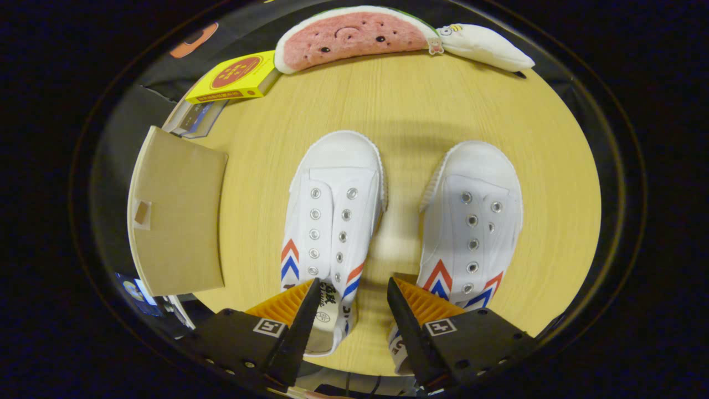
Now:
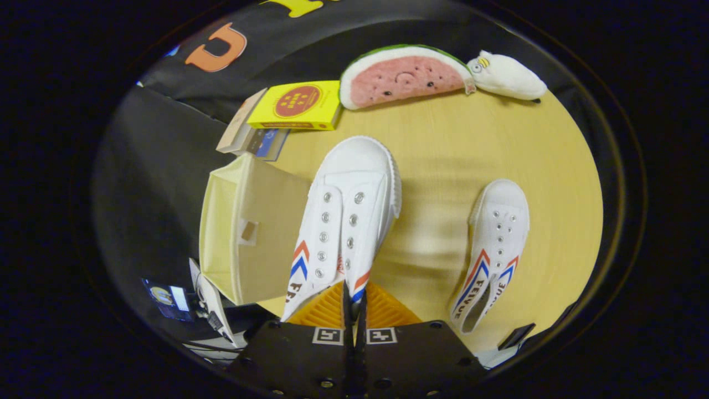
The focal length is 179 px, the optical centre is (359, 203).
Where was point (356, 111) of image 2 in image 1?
[292, 75]
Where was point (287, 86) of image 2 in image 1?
[233, 60]
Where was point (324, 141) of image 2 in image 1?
[252, 109]
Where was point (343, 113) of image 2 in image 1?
[278, 79]
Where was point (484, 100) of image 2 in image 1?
[454, 63]
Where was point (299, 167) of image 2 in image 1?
[222, 140]
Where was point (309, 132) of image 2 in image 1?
[241, 102]
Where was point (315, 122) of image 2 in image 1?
[243, 89]
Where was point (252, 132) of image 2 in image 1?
[190, 108]
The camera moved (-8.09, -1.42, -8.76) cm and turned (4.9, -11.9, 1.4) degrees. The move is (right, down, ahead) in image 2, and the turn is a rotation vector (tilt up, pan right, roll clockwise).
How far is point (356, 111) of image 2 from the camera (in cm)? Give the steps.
In image 1: (292, 75)
Lens distortion: too large to triangulate
Depth by eye ≈ 38.5 cm
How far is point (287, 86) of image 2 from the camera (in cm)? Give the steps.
In image 1: (233, 60)
Lens distortion: too large to triangulate
Depth by eye ≈ 38.9 cm
